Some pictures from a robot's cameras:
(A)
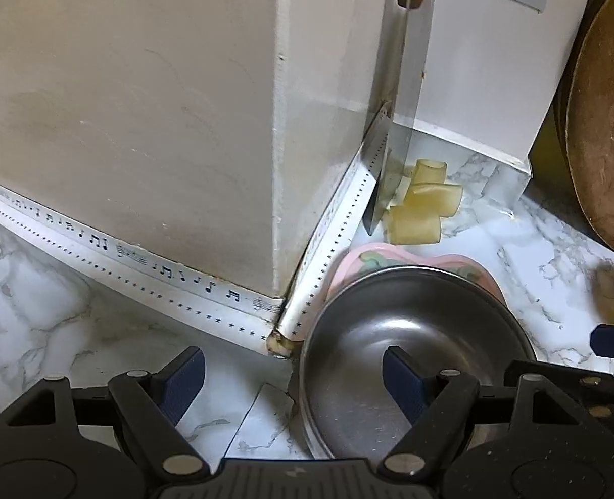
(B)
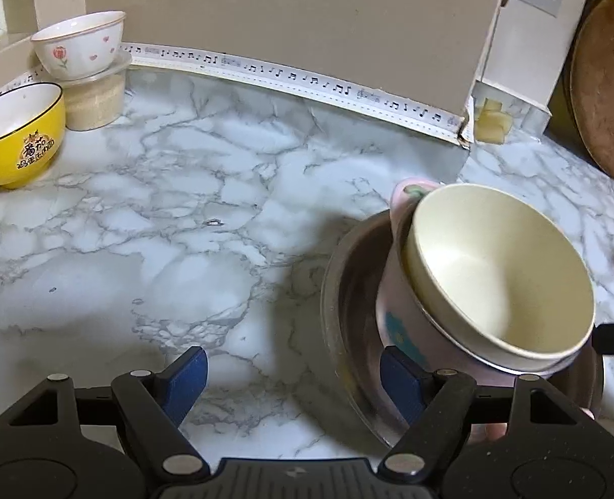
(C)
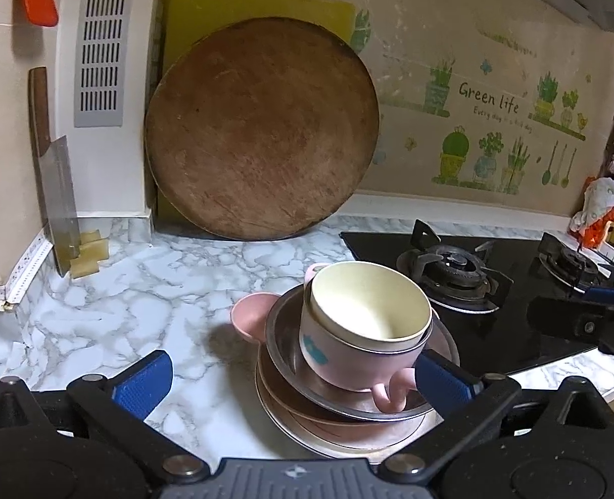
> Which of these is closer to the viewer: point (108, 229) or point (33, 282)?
point (33, 282)
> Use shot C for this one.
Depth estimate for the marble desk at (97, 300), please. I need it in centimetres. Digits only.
45.0
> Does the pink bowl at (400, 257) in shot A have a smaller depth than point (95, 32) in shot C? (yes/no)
yes
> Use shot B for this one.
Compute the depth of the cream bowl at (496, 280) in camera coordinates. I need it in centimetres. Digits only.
21.6
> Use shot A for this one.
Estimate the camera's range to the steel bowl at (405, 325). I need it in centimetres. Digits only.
21.0
